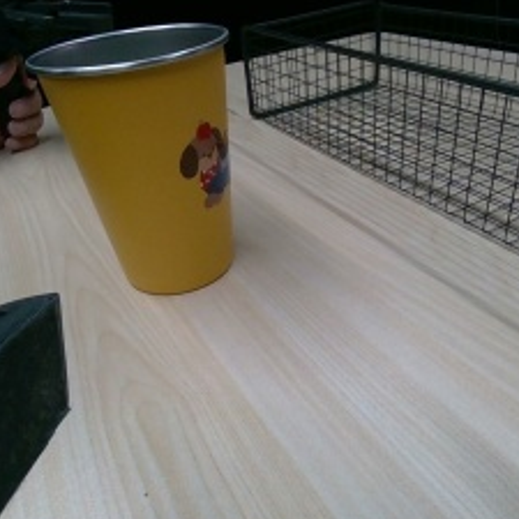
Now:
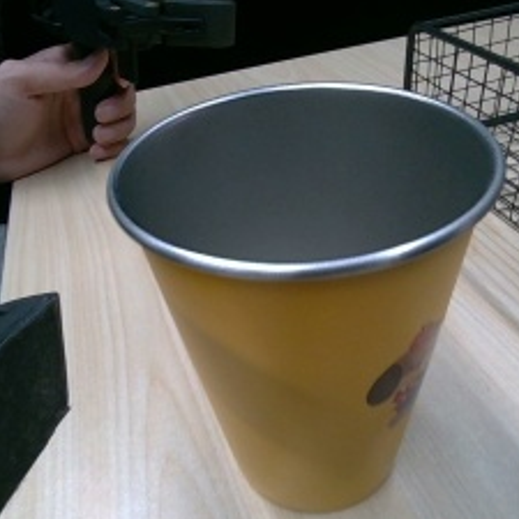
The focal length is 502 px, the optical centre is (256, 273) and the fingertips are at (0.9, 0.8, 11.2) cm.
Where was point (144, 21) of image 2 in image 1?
[44, 29]
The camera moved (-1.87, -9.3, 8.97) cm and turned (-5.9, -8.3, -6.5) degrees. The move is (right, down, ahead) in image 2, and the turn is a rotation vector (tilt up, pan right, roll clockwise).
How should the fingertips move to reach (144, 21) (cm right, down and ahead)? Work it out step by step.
Same point in image 1: (44, 29)
Lens distortion: small
Corrected for the turn = (44, 29) rotated by (5.9, 8.3, 6.5) degrees = (147, -44)
Parallax in y = -44 - 21 = -65 px
Pixels from centre = -44 - 273 = -317 px
Depth = (focal length * move down - pixels from centre * move ahead) / parallax = (502 * (-9.3) - (-317) * 8.97) / (-65) = (-4668.6 - (-2843.49)) / (-65) = -1825.11 / (-65) = 28.1 cm
Right of the camera: about -6.4 cm
Down from the camera: about -14.2 cm
From the fingertips = (right, down, depth) - fingertips = (-6.4, -14.2, 28.1) - (0.9, 0.8, 11.2) = (-7.3, -15.0, 16.9) cm
Would closing now pinch that exact spot? no
